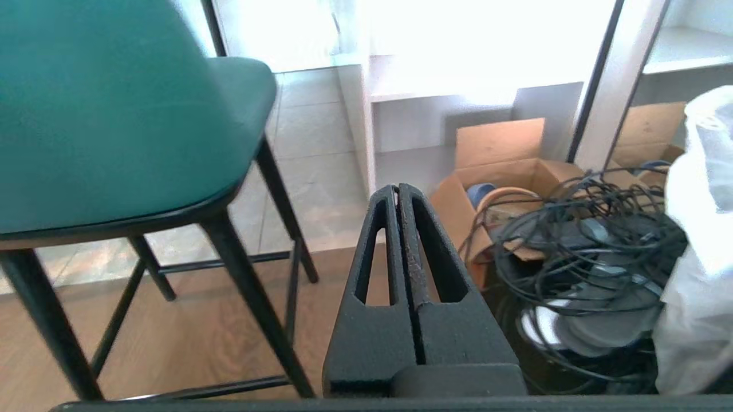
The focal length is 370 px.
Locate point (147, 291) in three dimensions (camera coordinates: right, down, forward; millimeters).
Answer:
(-655, 247, 1070)

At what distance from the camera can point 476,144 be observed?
1.010 metres

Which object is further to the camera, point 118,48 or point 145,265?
point 145,265

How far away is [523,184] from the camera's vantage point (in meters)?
1.109

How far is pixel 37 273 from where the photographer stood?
51.2cm

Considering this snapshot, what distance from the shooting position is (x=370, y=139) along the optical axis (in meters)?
0.967

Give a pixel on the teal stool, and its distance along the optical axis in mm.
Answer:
[115, 109], 316 mm

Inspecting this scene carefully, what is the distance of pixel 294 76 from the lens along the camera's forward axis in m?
2.481

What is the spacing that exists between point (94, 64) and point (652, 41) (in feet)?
3.215

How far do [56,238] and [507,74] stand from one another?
972mm

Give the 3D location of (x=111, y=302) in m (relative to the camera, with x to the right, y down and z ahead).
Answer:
(-0.742, 0.272, 1.041)

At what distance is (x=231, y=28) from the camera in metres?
2.393

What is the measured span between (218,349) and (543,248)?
0.783 m

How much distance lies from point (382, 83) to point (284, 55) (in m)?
1.863

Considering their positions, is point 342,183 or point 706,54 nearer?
point 706,54

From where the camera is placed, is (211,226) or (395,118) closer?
(211,226)

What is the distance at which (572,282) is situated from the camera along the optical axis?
0.620m

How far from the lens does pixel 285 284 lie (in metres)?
1.061
